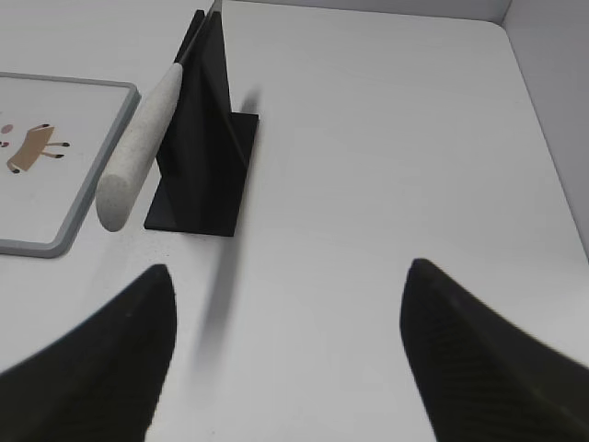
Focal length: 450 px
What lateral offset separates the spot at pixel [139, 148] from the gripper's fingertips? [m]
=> 0.081 m to the left, more or less.
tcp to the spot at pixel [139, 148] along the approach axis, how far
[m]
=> 0.142 m along the approach axis.
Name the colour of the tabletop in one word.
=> White
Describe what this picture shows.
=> A mostly bare white table holds a black upright stand with a long whitish rounded object against it, next to a grey-rimmed board with small brownish items, while two dark, blurry gripper fingers reach in from the bottom.
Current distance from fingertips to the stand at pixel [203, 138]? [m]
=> Looks like 0.274 m.
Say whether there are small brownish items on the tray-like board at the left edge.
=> Yes, there are.
